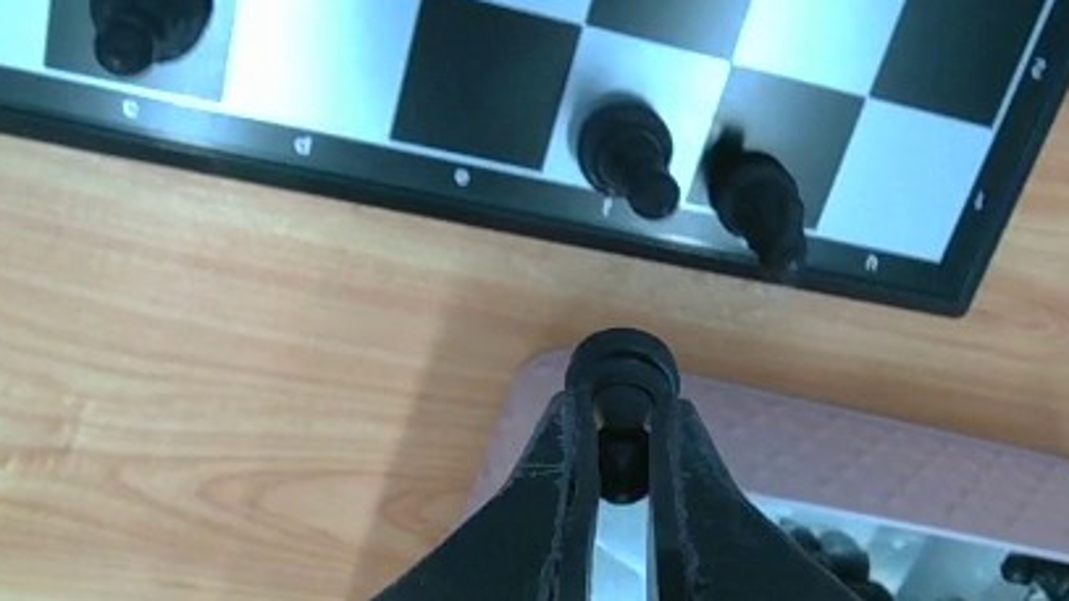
Input: To pick up the black pawn at <626, 145>, how wide is it across? Tell me briefly.
Output: That'd be about 1.8 cm.
Input: So how far away from us is the black pawn at <626, 145> in this picture? Tell me briefly.
Output: Close to 22.2 cm.
